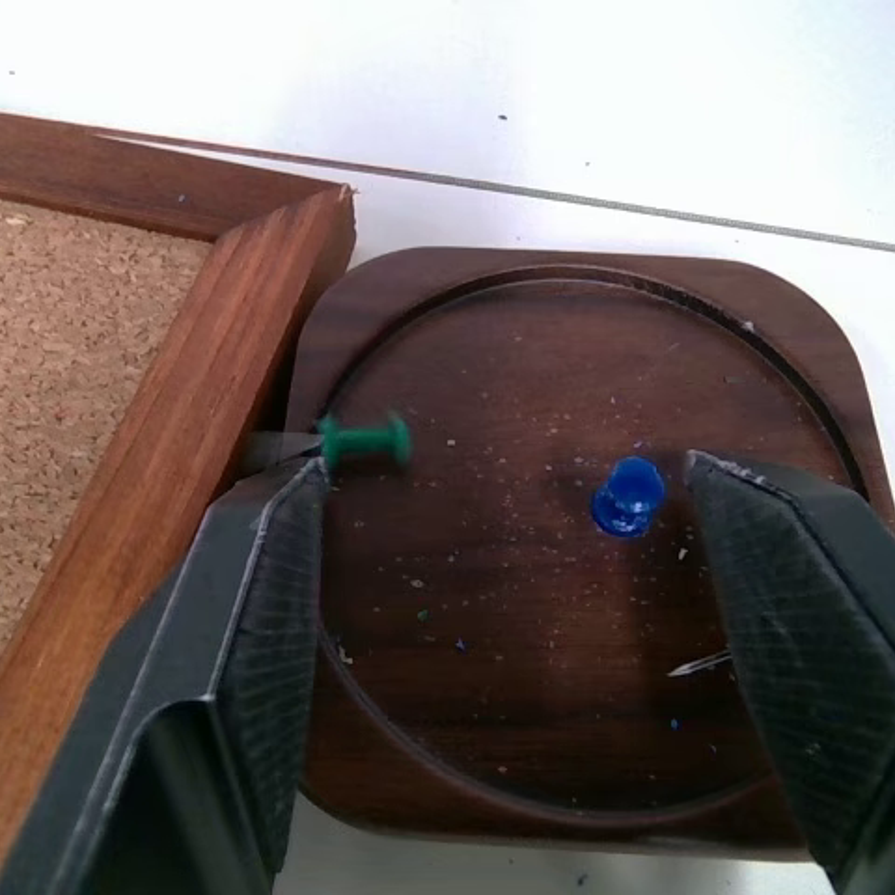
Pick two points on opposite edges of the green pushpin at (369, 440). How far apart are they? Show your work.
Real size ≈ 1.4 cm
Endpoints: (321, 445), (410, 436)
Apparent size = √((410 - 321)² + (445 - 436)²) = 89 px
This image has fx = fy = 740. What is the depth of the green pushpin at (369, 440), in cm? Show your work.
Depth = focal length × real size / apparent size = 740 × 1.4 / 89 = 11.6 cm
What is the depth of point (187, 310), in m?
0.121
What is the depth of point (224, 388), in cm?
11.5
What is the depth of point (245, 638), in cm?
6.5
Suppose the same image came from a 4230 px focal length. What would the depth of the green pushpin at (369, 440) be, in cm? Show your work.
Depth = focal length × real size / apparent size = 4230 × 1.4 / 89 = 66.5 cm
